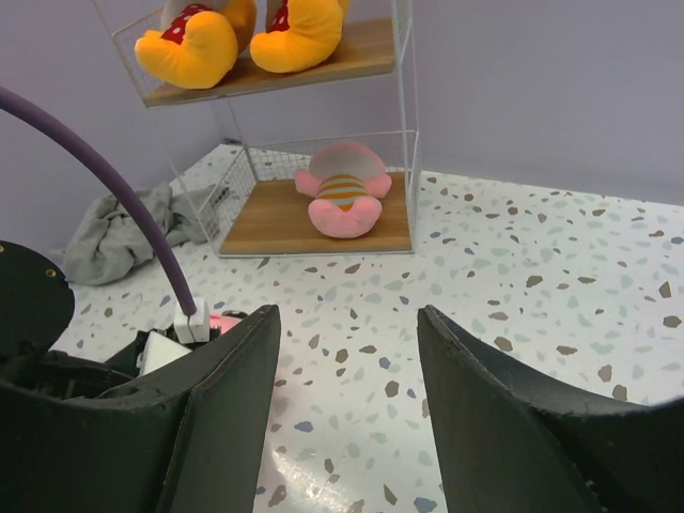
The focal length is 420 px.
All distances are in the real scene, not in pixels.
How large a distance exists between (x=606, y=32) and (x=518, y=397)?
1.913 feet

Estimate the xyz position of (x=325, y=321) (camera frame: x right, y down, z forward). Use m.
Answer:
(-0.031, 0.071, 0.516)

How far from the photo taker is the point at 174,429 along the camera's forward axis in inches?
2.48

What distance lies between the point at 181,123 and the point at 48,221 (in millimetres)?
324

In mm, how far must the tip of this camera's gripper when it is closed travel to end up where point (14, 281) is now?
148

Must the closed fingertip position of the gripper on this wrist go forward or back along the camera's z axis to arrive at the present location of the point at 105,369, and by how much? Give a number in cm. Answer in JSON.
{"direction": "forward", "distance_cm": 10.7}

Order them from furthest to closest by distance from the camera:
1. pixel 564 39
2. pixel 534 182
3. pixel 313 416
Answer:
pixel 534 182 → pixel 564 39 → pixel 313 416

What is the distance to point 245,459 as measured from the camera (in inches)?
4.03

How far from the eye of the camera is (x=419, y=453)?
38.3 centimetres

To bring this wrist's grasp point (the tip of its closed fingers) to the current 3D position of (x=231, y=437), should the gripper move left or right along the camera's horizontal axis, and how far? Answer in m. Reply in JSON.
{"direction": "left", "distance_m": 0.025}

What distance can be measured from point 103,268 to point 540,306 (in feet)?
1.975

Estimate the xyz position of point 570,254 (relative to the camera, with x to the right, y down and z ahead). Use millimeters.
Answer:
(276, -10, 524)

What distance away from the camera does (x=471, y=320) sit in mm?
479

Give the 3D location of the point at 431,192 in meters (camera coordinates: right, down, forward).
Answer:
(0.128, -0.111, 0.669)

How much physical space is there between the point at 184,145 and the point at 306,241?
456 millimetres

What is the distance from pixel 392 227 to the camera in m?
0.603

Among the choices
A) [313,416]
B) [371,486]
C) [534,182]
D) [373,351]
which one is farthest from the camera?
[534,182]

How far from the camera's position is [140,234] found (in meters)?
0.633

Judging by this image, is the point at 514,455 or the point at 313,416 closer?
the point at 514,455

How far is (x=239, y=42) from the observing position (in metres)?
0.462

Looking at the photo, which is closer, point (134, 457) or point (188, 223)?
point (134, 457)

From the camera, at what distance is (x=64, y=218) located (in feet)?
2.327

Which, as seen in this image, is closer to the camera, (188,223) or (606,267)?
(606,267)

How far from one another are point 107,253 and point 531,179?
2.135 feet

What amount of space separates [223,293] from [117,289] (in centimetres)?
18.3

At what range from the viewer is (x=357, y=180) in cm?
59.6

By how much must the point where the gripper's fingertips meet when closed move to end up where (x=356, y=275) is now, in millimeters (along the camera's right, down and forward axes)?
(9, -2, 415)
